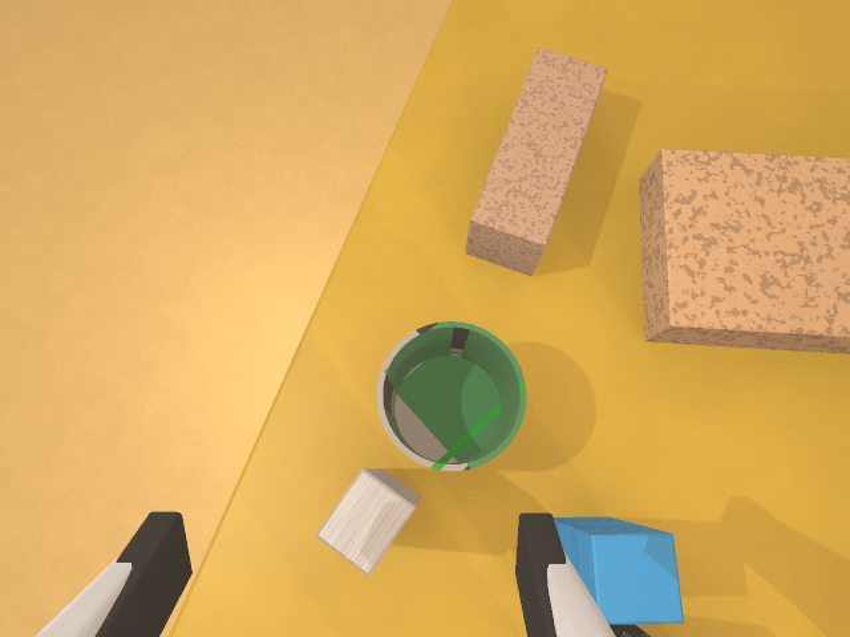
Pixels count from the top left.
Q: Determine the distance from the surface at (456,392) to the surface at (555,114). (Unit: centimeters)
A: 11.8
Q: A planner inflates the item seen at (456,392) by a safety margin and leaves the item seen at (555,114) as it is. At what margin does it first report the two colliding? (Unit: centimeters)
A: 4.3
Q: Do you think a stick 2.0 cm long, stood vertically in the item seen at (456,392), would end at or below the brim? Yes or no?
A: Yes.
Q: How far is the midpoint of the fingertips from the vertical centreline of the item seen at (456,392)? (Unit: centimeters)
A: 4.3
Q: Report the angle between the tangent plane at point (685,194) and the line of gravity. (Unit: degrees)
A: 90
